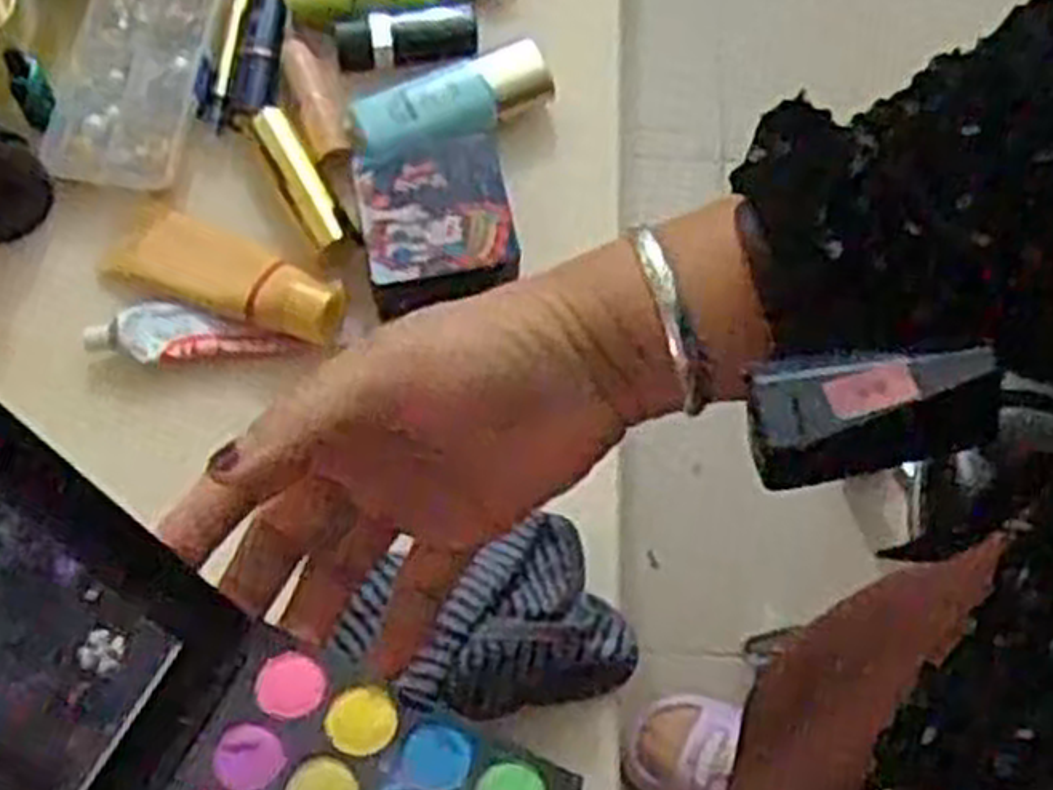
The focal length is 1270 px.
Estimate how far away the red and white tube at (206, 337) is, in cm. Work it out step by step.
Endpoints: (84, 347), (303, 347)
Actual size ≈ 10.1 cm
Size in pixels = 303 - 84 = 219 px
Depth = focal length · actual size / size in pixels = 1270 · 10.1 / 219 = 58.6 cm
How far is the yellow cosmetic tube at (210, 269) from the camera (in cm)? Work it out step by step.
Endpoints: (124, 236), (342, 323)
Actual size ≈ 10.9 cm
Size in pixels = √((342 - 124)² + (323 - 236)²) = 235 px
Depth = focal length · actual size / size in pixels = 1270 · 10.9 / 235 = 58.9 cm
